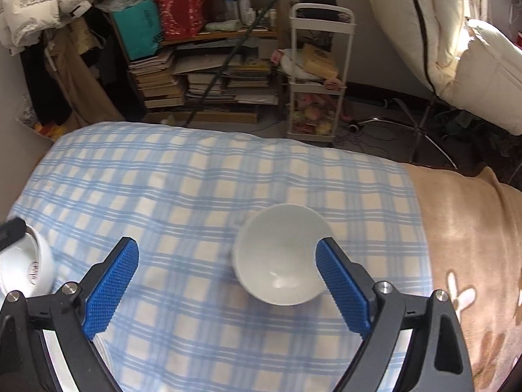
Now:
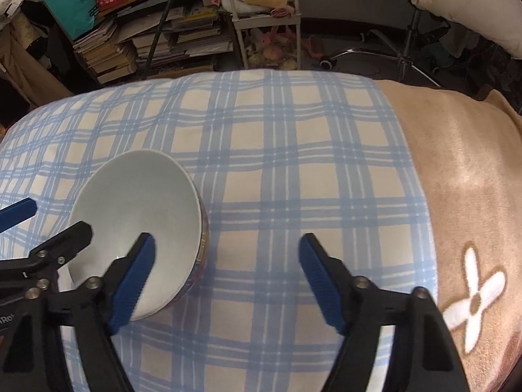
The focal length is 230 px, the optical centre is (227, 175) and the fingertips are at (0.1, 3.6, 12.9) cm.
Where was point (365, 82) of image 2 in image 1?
[399, 169]
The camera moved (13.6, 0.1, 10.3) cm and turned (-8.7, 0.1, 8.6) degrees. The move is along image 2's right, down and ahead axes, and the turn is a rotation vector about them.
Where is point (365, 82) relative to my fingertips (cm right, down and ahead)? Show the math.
In image 1: (399, 169)
Lens distortion: too large to triangulate
Depth ≈ 21.1 cm
Right of the camera ≈ 15.6 cm
Down from the camera ≈ -10.5 cm
Offset = (right, down, depth) − fingertips = (15.6, -10.5, 21.1) − (0.1, 3.6, 12.9) = (15.5, -14.1, 8.2) cm
Would the fingertips close on that exact spot? no
